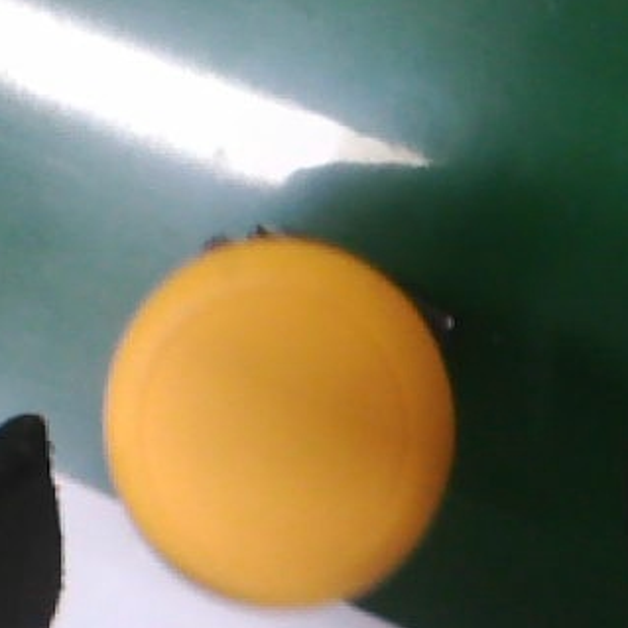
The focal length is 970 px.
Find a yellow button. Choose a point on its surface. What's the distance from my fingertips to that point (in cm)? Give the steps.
Where the fingertips would meet: pixel (357, 479), depth ≈ 11.7 cm
Yellow button: pixel (282, 420), depth ≈ 11.6 cm
Ahead = object depth − fingertip depth = 11.6 − 11.7 = -0.1 cm
Right of the fingertips ≈ -0.9 cm
Down from the fingertips ≈ -0.7 cm
Total distance = √(ahead² + right² + down²) = √((-0.1)² + (-0.9)² + (-0.7)²) = 1.1 cm
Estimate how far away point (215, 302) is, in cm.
11.9
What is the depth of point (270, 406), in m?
0.116
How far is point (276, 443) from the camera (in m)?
0.116
